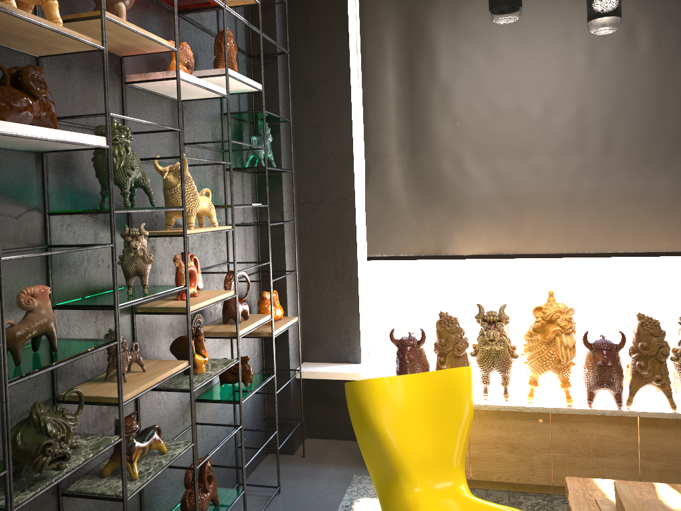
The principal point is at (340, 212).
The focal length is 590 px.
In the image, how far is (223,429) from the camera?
11.2 ft

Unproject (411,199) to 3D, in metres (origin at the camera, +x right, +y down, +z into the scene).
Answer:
(0.49, -0.09, 4.10)

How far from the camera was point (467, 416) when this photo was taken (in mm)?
2831

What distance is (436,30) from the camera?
4.00 meters

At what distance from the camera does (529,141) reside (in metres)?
3.90

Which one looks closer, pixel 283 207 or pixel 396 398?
pixel 396 398

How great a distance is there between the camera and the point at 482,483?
3.46m

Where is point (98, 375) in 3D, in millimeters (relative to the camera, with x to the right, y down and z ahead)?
(-965, 647, 2341)

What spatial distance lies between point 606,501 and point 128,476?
6.84 ft

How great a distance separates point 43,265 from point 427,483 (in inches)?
74.7

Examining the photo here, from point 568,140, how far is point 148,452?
10.0 feet

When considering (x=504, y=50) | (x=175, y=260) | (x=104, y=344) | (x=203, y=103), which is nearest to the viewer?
(x=104, y=344)

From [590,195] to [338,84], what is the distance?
187 centimetres

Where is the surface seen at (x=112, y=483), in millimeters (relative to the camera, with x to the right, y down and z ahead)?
(-836, 993, 2160)

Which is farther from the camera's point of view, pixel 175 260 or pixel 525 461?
pixel 525 461

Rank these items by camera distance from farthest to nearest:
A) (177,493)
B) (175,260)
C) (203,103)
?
(203,103)
(177,493)
(175,260)

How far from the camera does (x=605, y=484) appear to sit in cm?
285

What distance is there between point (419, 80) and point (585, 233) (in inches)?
58.9

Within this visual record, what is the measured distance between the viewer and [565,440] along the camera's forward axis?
3.31 metres

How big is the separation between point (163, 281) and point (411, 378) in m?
1.29

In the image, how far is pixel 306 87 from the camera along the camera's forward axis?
14.0 ft

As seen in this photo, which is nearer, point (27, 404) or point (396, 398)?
point (27, 404)

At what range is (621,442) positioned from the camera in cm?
324
